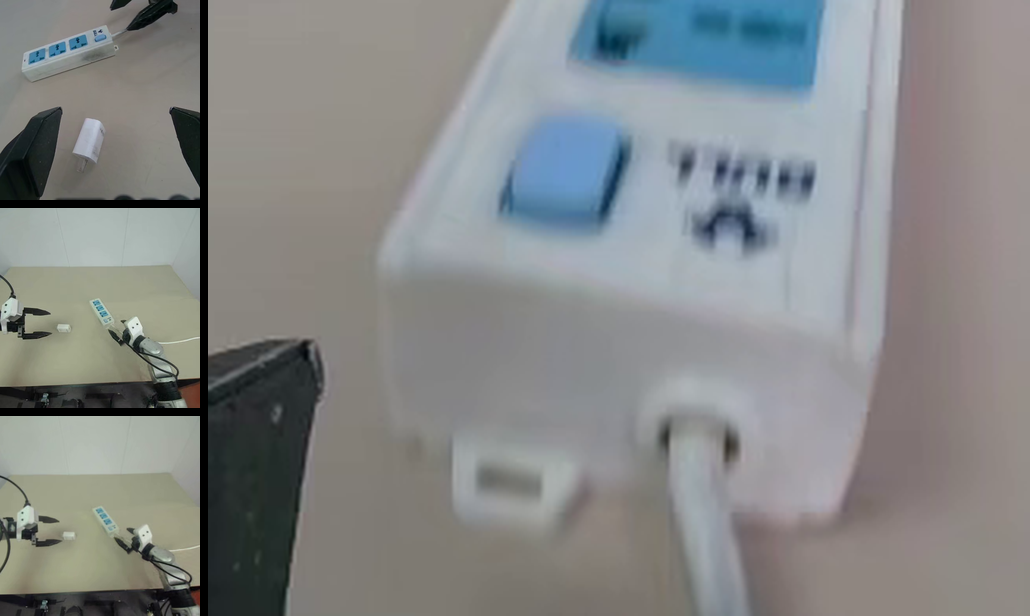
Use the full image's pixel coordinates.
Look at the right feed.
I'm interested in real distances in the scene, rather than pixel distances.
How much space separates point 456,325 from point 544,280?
0.045 feet

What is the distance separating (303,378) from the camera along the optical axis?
101 millimetres

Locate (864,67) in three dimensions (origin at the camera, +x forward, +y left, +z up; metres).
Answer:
(0.182, -0.036, 0.036)

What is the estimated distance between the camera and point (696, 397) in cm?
15.3

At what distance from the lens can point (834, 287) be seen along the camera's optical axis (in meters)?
0.147

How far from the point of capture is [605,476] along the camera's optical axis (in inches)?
6.58

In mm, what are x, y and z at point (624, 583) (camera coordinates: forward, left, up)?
(163, 0, -36)

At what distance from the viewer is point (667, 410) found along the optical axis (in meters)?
0.156

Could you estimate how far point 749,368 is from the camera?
14.8cm

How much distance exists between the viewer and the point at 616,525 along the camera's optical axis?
16.9 cm

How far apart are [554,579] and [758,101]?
0.231ft

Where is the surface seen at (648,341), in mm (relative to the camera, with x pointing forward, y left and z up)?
(149, -3, -4)

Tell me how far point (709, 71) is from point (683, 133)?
1.6 centimetres

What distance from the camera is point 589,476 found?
168 mm

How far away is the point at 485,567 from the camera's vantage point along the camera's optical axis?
0.162 metres

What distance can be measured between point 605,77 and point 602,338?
0.142ft
